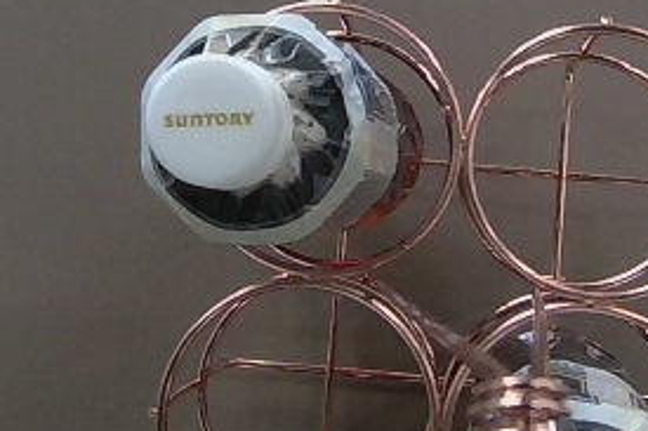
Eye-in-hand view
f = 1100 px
Need depth of the white cap seen at <217, 128> from the camera. In centimeters, please. Format: JSON
Answer:
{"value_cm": 27.8}
Does a 6 cm opening suffice to grasp the white cap seen at <217, 128> across its width? Format: JSON
Answer:
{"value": true}
